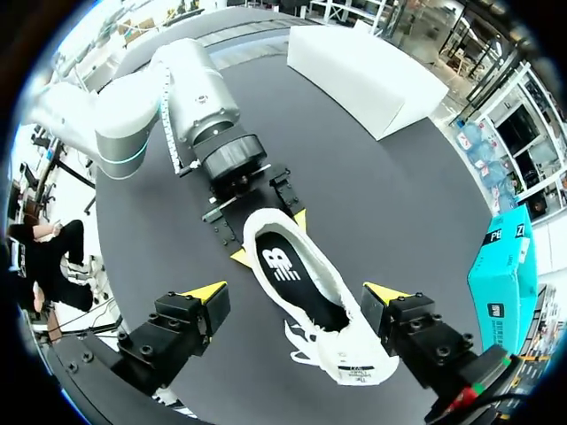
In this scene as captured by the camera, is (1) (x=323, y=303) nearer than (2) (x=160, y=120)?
Yes

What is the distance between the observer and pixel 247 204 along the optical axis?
303 mm

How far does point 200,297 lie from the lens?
0.08 metres

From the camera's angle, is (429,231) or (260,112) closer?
(429,231)

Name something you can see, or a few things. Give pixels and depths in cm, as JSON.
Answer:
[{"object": "insole", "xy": [279, 266], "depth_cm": 24.2}, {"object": "shoe", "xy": [301, 282], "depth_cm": 24.3}]

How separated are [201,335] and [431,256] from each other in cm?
40.3

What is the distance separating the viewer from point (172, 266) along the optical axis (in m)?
0.26

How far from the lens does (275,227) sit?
0.23 m

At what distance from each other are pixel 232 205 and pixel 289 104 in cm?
27.2

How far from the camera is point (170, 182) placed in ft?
0.99

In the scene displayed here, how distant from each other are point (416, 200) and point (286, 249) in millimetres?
293

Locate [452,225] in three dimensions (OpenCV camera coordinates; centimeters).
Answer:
(37.3, 1.7, 32.9)

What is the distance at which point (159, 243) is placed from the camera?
10.66 inches

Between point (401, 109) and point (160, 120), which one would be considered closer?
point (401, 109)

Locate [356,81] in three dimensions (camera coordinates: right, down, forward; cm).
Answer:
(12.5, -28.3, 29.6)

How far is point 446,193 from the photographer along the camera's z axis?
1.153ft

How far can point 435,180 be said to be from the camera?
0.36 metres

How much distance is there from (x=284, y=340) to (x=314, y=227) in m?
0.19
